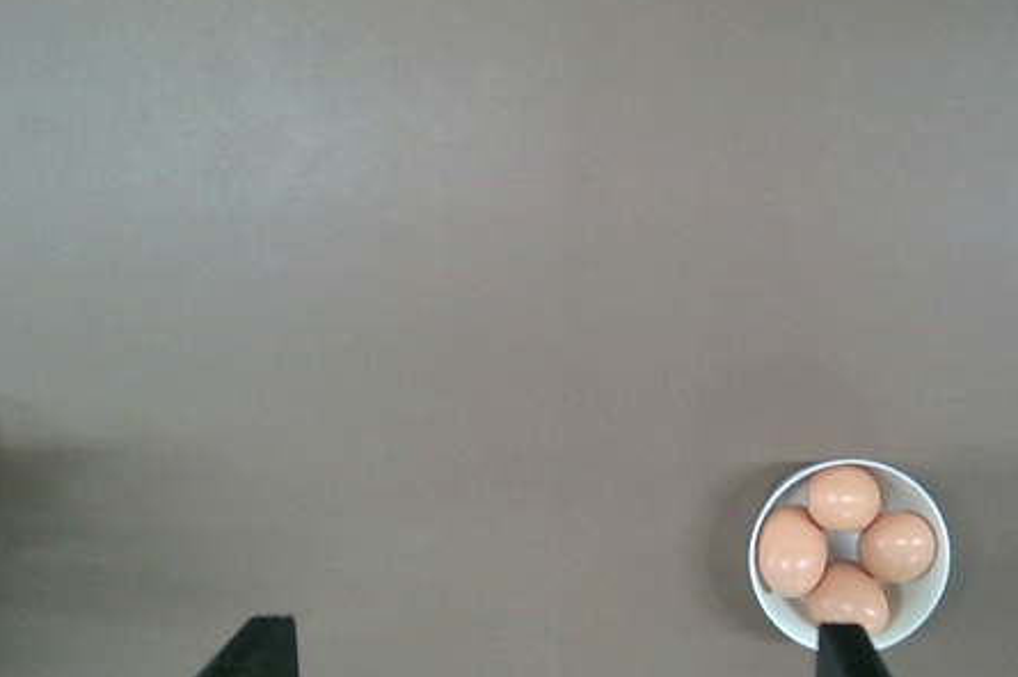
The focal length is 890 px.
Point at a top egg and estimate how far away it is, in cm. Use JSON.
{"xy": [842, 497], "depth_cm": 51.9}
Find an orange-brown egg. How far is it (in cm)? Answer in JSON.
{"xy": [849, 595], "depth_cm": 51.5}
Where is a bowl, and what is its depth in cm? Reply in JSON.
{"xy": [916, 600], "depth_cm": 52.7}
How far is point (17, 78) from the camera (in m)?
0.559
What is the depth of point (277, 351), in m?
0.569
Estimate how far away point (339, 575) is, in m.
0.579
